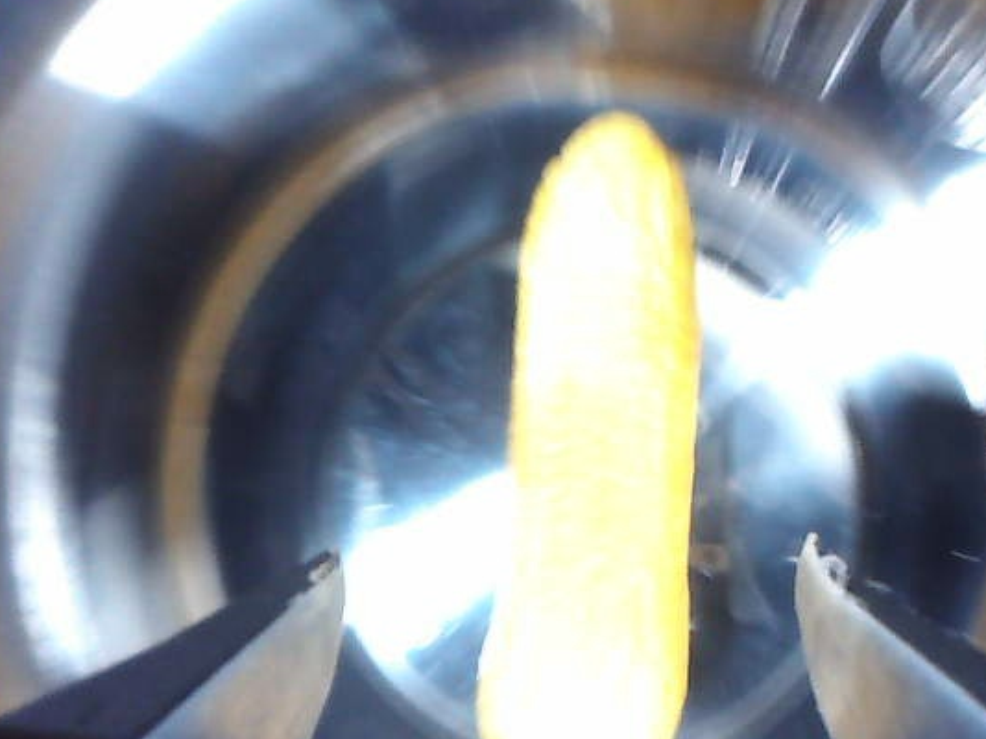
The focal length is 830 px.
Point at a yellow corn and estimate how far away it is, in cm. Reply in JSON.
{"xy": [599, 451], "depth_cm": 16.9}
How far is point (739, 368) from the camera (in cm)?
21.6
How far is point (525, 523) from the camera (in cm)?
17.0
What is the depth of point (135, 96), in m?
0.184
